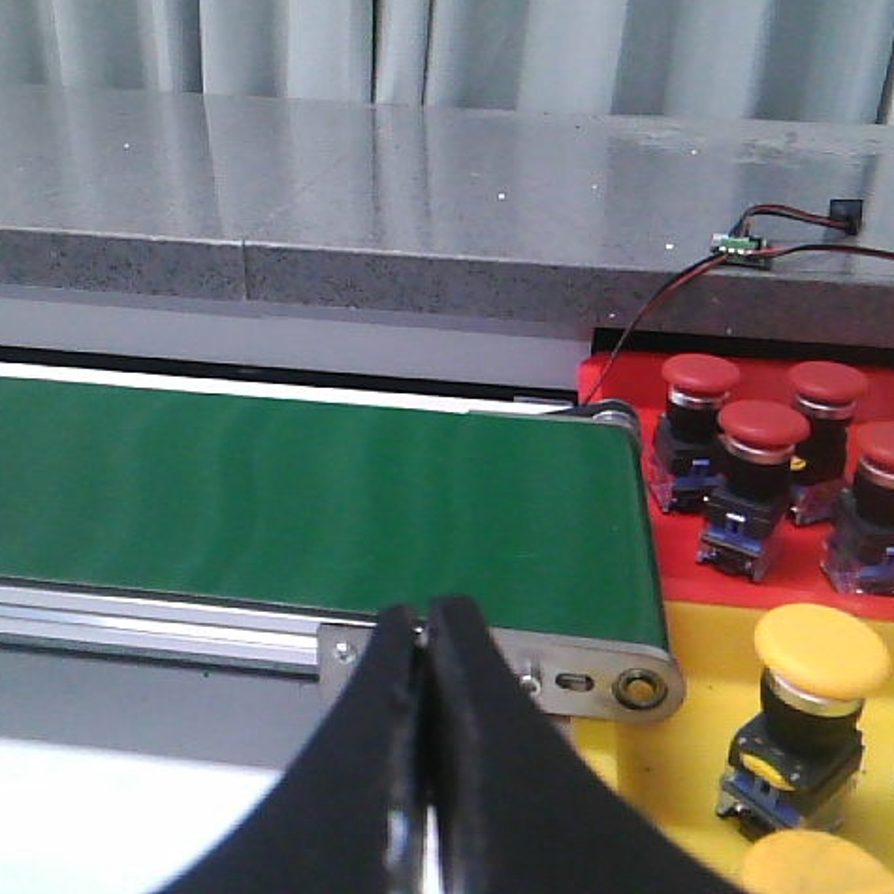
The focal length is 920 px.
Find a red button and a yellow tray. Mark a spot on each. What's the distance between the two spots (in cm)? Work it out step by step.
Red button: pixel (697, 375), depth ≈ 44.8 cm
Yellow tray: pixel (663, 766), depth ≈ 33.1 cm
Gap across the image ≈ 15.2 cm
Depth gap = 44.8 − 33.1 = 11.7 cm
Straight-line distance = √(gap across the image² + depth gap²) = √(15.2² + 11.7²) = 19.2 cm
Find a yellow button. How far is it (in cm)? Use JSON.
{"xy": [823, 650], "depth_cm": 27.3}
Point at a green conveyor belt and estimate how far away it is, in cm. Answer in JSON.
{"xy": [238, 497], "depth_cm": 35.6}
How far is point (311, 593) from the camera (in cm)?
30.4
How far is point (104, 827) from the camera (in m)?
0.306
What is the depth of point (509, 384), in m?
0.608
